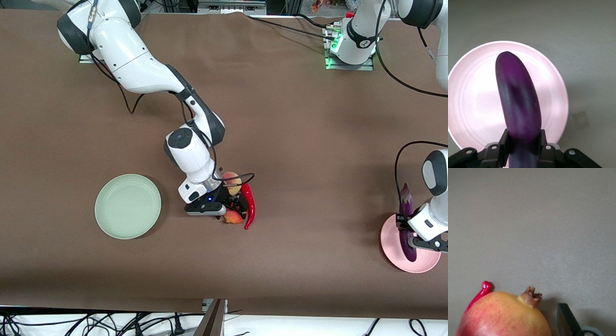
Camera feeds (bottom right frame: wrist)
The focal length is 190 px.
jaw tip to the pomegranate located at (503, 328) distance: 0.030 metres
